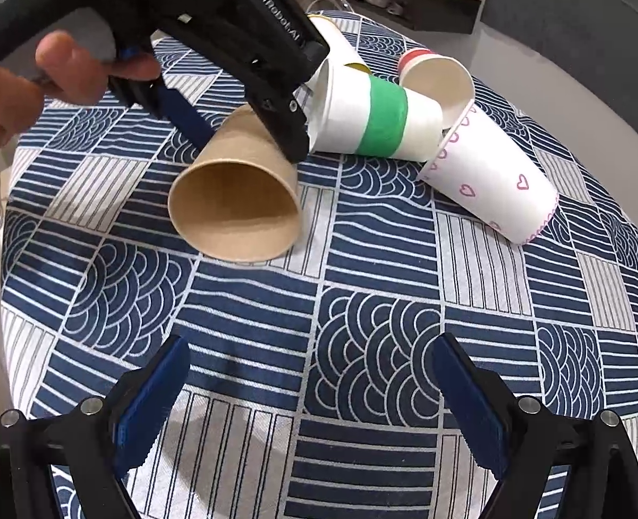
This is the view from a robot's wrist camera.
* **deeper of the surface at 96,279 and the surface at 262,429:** the surface at 96,279
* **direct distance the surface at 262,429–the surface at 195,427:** 1.3 inches
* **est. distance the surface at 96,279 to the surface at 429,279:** 8.0 inches
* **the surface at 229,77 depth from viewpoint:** 11.9 inches
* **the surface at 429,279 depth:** 7.5 inches
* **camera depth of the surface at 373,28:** 17.5 inches
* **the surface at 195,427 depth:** 5.2 inches
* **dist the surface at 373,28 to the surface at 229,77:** 12.1 inches
